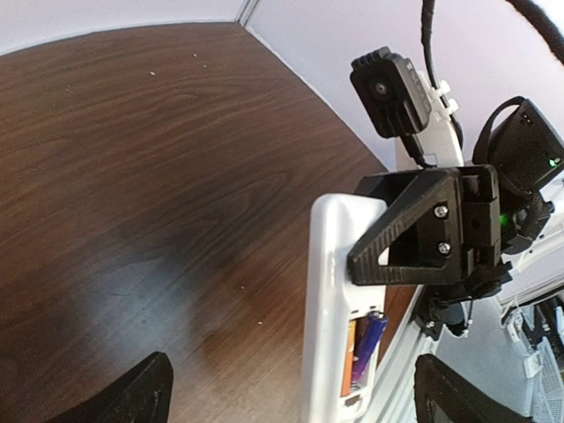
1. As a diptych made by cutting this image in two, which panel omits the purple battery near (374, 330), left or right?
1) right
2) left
2
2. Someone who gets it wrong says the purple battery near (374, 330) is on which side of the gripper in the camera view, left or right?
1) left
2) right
1
